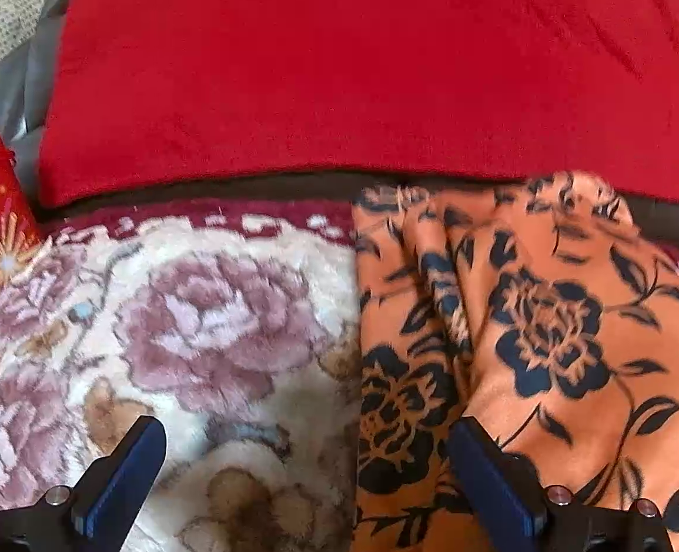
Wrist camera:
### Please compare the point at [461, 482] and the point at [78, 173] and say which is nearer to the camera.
The closer one is the point at [461, 482].

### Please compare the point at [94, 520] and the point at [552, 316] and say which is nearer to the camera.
The closer one is the point at [94, 520].

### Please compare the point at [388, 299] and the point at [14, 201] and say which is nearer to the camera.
The closer one is the point at [388, 299].

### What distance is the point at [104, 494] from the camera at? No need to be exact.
Close to 6 cm.

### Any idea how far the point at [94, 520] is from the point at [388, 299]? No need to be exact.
17 cm or so.

